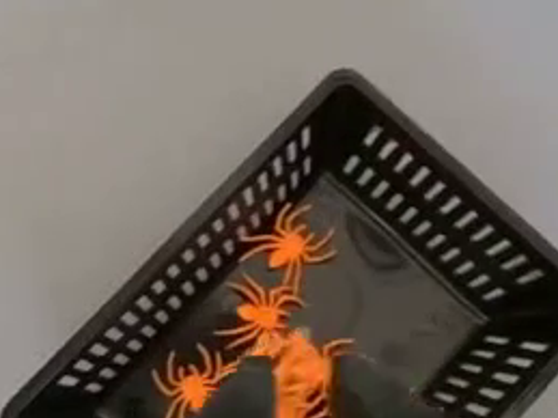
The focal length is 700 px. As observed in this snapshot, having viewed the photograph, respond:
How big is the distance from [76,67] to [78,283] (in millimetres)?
87

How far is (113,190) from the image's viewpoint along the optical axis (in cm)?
27.0

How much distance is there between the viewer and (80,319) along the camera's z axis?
0.844 feet

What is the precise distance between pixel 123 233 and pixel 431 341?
12.2cm

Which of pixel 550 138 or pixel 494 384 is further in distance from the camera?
pixel 550 138

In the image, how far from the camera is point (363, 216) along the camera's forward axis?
10.57 inches

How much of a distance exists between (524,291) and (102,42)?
0.186 metres

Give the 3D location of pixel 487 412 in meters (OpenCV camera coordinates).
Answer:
(0.064, 0.063, 0.215)

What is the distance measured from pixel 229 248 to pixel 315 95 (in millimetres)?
61

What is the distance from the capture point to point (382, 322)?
25.7 centimetres

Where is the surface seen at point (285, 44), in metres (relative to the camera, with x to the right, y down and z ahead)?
(0.002, -0.065, 0.287)

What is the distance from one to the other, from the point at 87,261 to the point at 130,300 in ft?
0.196

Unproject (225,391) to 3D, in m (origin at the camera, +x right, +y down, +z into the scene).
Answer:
(-0.007, 0.023, 0.088)

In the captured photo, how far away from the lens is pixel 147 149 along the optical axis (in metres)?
0.274

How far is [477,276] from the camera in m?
0.251

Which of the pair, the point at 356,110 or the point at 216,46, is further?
the point at 216,46

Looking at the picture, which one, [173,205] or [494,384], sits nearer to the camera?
[494,384]

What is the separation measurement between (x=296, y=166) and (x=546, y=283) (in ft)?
0.296

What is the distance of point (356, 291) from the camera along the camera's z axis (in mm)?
260

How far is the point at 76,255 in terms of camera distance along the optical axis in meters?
0.263

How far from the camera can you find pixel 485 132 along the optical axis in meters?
0.280
